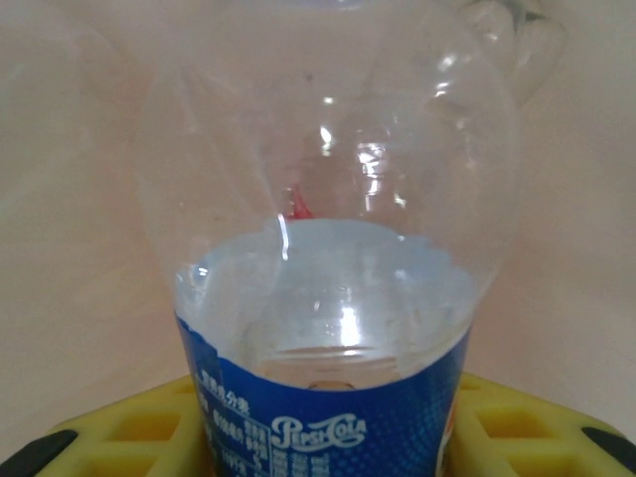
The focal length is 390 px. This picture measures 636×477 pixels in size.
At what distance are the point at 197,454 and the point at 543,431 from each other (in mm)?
56

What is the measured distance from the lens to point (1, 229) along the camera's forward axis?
0.467ft

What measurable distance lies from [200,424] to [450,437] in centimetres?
4.2

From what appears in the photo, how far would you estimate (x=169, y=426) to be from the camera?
69 mm

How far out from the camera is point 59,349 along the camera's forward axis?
0.148 meters

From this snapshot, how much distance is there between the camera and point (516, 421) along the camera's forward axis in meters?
0.070

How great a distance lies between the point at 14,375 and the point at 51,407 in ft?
0.060

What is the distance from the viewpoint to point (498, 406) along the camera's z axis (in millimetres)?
70

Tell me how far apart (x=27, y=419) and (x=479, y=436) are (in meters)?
0.155

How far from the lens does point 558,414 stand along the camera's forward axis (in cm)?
6.6

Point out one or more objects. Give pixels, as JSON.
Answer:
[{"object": "blue-labelled clear bottle", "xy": [328, 298]}]

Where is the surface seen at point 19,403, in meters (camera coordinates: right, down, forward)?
(-0.107, 0.058, 0.138)

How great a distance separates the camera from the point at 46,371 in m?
0.145

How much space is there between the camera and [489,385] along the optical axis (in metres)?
0.078

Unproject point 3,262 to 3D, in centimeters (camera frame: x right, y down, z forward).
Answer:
(-11.7, 0.8, 14.2)
